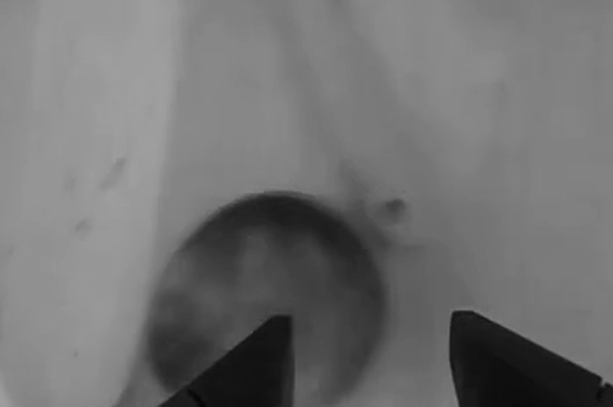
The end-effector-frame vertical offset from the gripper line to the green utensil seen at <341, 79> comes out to 42 mm up.
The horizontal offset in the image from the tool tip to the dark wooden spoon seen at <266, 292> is 23 mm to the left.
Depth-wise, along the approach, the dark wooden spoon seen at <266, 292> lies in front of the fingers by 40 mm.
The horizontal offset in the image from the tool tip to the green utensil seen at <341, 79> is 3 mm to the left.
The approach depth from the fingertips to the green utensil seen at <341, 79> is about 64 mm.
